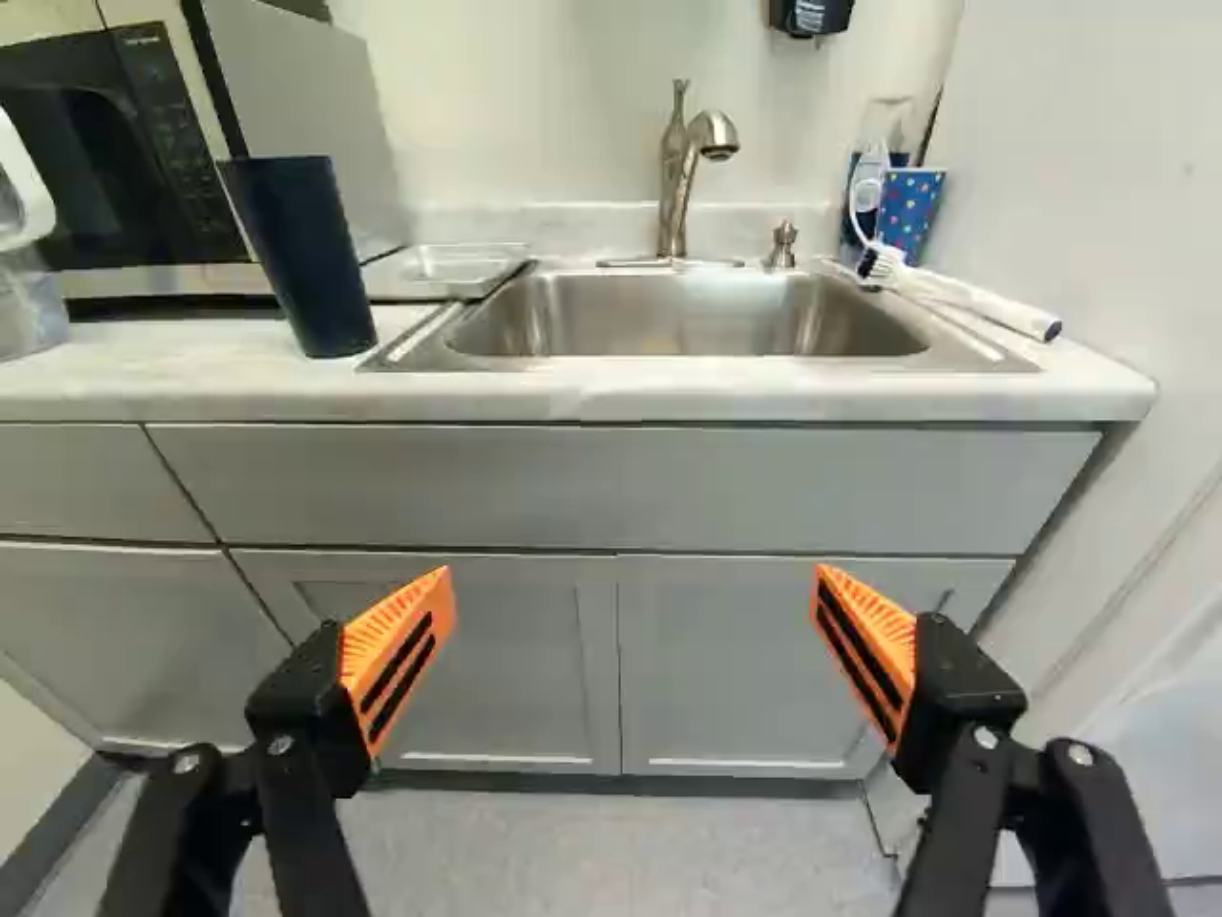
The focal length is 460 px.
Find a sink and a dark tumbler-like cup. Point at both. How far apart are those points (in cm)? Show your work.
Sink: pixel (688, 331), depth: about 81.6 cm
Dark tumbler-like cup: pixel (308, 258), depth: about 40.2 cm
Gap across the image: about 39.9 cm
Depth gap = 81.6 - 40.2 = 41.4 cm
Total distance = sqrt(gap across the image^2 + depth gap^2) = sqrt(39.9^2 + 41.4^2) = 57.5 cm
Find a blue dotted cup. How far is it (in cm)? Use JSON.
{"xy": [911, 213], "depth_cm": 69.1}
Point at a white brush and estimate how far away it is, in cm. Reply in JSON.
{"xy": [974, 304], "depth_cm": 55.4}
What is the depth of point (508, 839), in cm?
82.4
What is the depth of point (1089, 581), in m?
0.448
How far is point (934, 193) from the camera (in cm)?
68.3
